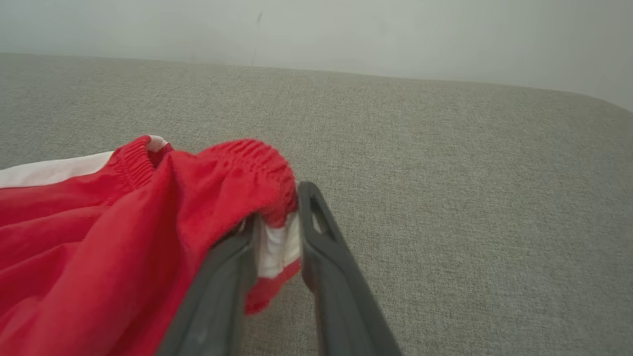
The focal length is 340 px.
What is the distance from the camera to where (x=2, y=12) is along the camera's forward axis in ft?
1.568

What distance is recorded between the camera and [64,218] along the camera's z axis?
16.0 cm

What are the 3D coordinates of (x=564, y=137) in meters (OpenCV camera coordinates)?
(0.211, -0.034, 0.293)

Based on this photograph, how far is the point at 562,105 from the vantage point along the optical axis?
0.338 m

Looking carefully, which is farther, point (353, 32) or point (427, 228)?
point (353, 32)

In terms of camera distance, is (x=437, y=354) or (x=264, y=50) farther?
(x=264, y=50)

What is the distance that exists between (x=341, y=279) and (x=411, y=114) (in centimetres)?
25.4

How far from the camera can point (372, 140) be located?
0.866 feet

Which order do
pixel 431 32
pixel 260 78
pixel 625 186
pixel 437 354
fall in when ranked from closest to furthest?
pixel 437 354, pixel 625 186, pixel 260 78, pixel 431 32

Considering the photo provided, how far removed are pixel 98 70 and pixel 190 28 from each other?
187mm

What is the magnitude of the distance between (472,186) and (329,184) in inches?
3.94

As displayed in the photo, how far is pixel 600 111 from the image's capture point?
0.340m

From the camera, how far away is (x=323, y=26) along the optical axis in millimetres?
456

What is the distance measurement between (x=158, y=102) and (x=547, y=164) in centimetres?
32.3

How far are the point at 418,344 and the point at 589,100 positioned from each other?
13.87 inches

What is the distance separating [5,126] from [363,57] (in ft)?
1.397

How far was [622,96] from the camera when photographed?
480mm

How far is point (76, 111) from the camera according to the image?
267 millimetres

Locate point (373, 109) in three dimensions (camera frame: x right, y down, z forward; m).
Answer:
(0.051, -0.061, 0.299)

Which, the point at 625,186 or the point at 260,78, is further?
the point at 260,78

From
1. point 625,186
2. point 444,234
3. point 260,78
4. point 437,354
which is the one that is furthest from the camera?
point 260,78

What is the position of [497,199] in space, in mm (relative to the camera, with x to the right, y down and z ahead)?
(122, 14, 233)

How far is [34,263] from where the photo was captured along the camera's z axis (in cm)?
14.2
